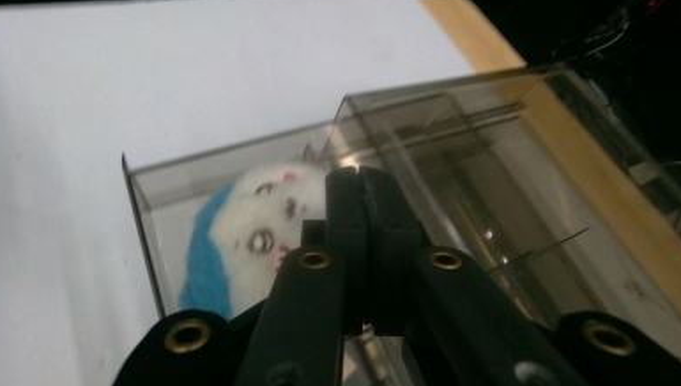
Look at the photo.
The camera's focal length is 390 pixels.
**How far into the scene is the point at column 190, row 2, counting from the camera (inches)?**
The z-distance from the camera to the point at column 190, row 2 is 11.8 in.

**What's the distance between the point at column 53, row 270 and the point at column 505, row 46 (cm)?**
The point at column 53, row 270 and the point at column 505, row 46 are 44.6 cm apart.

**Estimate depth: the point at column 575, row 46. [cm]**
The estimated depth of the point at column 575, row 46 from the camera is 153.0 cm.

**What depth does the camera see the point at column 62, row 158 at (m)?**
From the viewpoint of this photo, the point at column 62, row 158 is 0.212 m away.

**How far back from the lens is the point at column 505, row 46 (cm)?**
The point at column 505, row 46 has a depth from the camera of 42.3 cm.

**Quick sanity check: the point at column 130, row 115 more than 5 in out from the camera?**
yep

